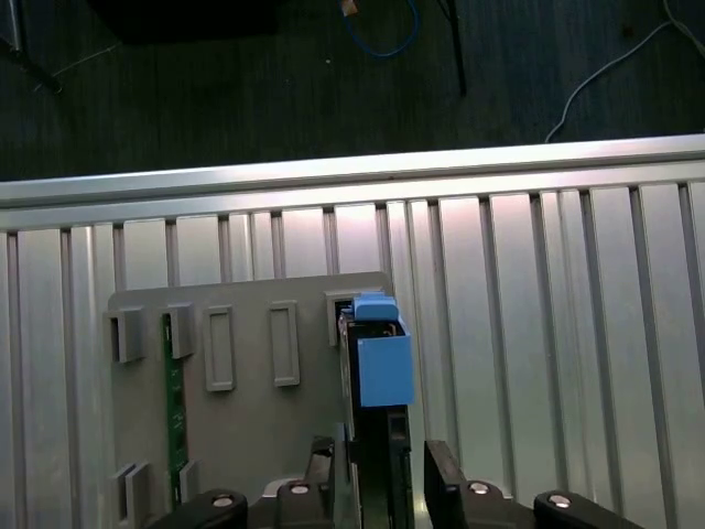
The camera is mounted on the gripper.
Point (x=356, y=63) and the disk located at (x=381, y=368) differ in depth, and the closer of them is the disk located at (x=381, y=368).
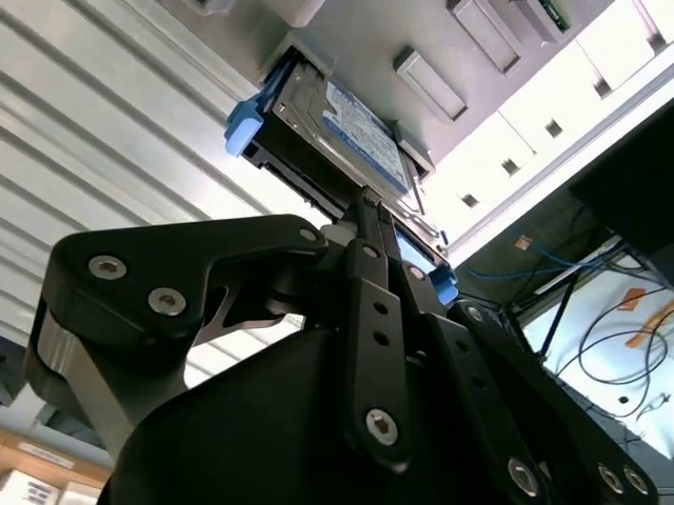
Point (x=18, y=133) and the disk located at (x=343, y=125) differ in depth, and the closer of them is the disk located at (x=343, y=125).
